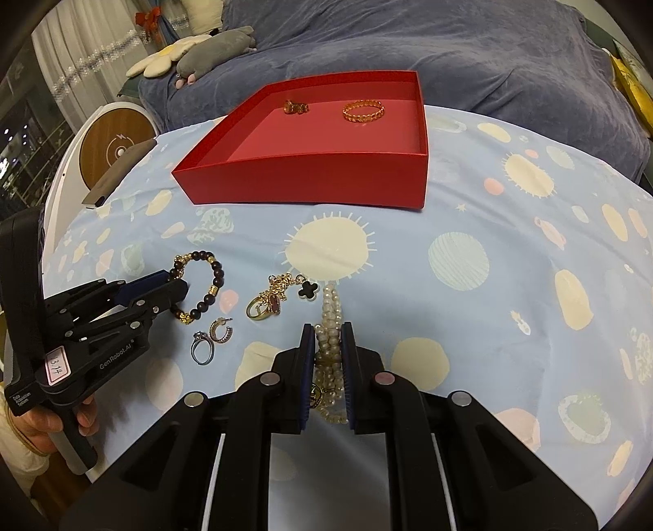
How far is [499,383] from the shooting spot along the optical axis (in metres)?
0.11

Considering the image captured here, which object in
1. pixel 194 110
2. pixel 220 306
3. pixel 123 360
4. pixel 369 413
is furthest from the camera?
pixel 194 110

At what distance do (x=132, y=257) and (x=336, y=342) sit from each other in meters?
0.26

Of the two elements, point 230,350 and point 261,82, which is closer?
point 230,350

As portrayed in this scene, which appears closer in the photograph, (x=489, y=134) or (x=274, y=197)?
(x=274, y=197)

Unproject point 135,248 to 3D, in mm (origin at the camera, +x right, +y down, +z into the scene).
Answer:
(-228, -21, 236)

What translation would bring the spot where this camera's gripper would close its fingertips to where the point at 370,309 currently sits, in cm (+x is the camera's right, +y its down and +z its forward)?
(2.6, -0.9, 2.3)

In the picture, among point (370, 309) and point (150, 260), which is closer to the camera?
point (370, 309)

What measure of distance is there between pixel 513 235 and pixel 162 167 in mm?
488

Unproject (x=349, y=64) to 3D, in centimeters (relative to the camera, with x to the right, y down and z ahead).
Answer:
(6.7, -60.1, 57.3)

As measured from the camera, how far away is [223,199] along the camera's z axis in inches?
9.05

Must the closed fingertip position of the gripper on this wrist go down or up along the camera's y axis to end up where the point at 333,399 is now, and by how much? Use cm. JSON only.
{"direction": "down", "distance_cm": 3.0}

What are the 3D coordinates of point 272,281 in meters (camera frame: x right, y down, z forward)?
(-0.039, 0.011, 0.176)

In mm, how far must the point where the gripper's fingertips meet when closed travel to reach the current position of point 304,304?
38

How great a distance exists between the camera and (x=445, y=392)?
0.379 feet

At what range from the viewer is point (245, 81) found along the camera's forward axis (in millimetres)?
701

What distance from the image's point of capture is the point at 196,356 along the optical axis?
153 mm

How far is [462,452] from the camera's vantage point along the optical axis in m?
0.04

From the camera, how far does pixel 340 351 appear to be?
112 millimetres

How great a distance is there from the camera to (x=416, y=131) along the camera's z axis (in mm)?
242

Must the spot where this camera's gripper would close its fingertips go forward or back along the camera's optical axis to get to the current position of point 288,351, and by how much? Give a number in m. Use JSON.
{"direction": "back", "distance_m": 0.032}

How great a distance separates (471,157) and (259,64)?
2.857 feet

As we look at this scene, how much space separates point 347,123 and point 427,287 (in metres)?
0.23

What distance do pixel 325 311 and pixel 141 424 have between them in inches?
6.85

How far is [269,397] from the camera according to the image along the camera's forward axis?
0.230 ft

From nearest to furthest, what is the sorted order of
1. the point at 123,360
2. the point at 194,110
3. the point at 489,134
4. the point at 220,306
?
the point at 123,360 → the point at 220,306 → the point at 489,134 → the point at 194,110
